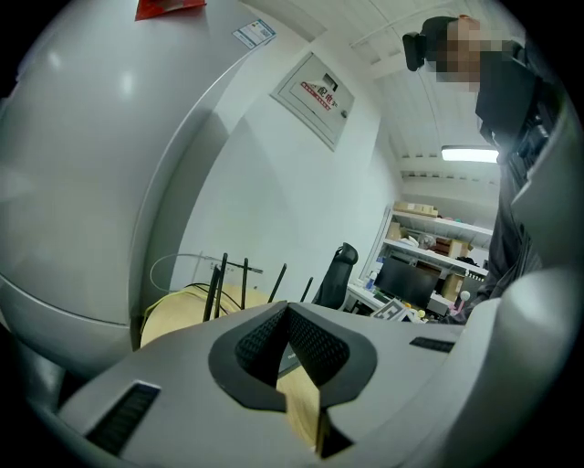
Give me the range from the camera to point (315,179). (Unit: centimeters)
That's 73.6 centimeters.
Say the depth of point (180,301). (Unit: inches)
Approximately 13.0 inches.
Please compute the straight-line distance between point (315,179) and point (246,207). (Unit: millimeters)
It comes to 410 millimeters.
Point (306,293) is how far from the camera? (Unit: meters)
Roughly 0.424 meters from the viewpoint.
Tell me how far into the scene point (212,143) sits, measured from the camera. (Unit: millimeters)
Approximately 563 millimeters.
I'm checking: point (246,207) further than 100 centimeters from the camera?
no
